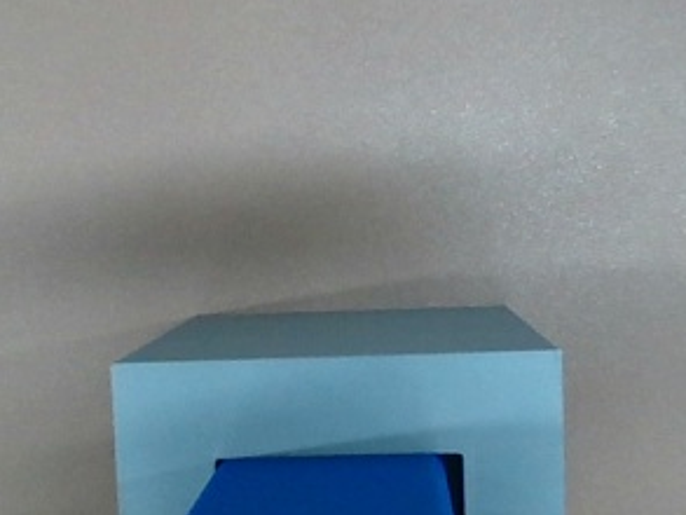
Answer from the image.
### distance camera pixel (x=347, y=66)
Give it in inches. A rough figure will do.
10 inches.

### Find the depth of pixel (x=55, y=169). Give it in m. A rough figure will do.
0.26 meters.

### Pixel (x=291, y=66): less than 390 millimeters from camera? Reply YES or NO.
YES.

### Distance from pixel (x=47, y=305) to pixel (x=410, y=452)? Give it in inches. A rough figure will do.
5 inches.

